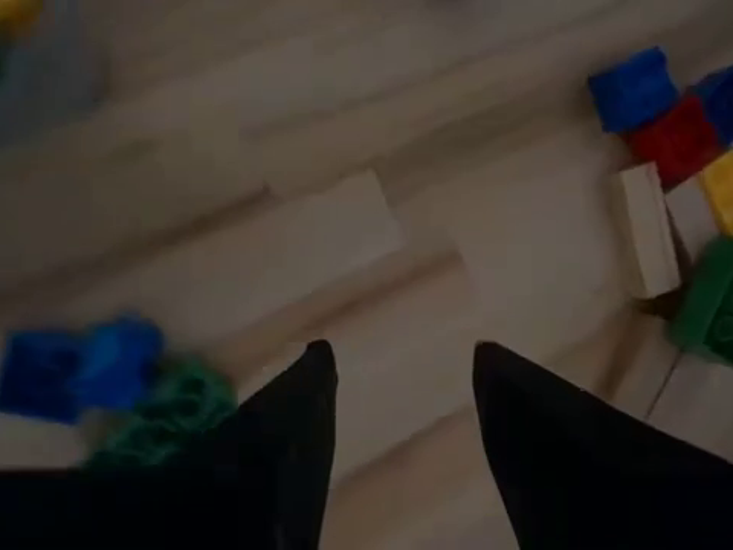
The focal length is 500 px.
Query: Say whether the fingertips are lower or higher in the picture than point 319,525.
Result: In the picture, the fingertips appear higher than point 319,525.
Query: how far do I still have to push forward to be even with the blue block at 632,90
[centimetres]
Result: 17.6 cm.
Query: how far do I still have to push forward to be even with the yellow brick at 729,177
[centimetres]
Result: 18.2 cm.
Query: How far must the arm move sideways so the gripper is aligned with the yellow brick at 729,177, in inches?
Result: Around 7.7 in right.
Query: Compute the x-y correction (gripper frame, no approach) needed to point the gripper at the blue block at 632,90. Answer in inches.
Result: It's 5.1 in right and 2.4 in up in the gripper's frame.
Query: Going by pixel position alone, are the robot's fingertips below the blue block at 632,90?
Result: Yes.
